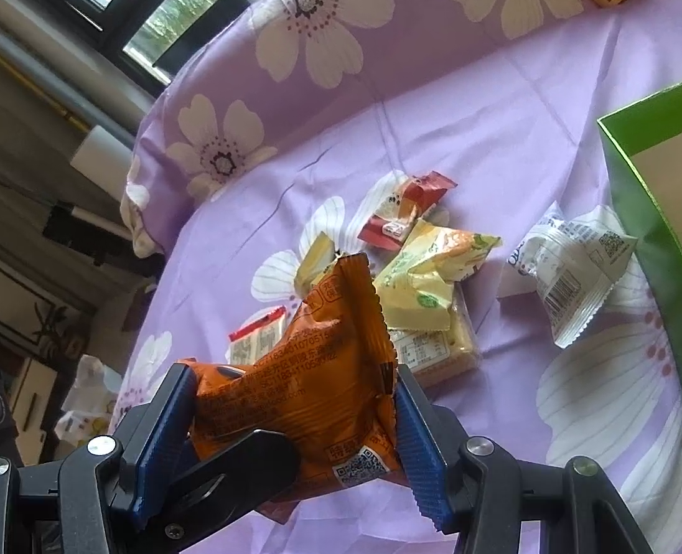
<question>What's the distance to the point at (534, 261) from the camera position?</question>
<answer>about 18.7 cm</answer>
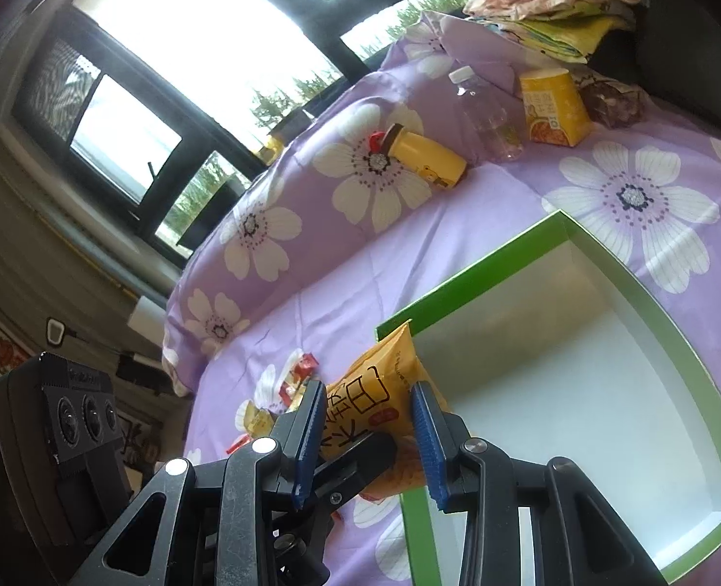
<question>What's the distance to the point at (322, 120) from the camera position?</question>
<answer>about 57.4 cm</answer>
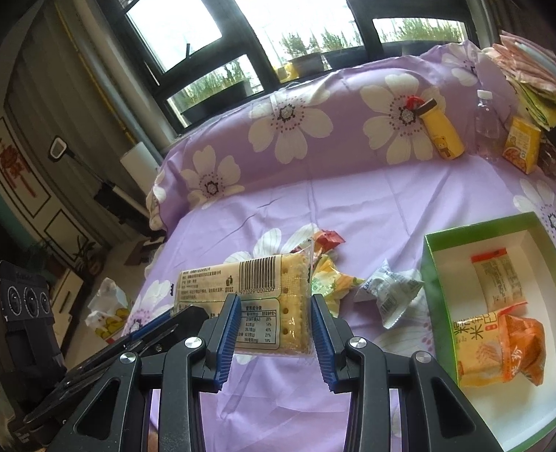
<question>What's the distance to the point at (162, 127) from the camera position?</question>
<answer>about 114.4 cm</answer>
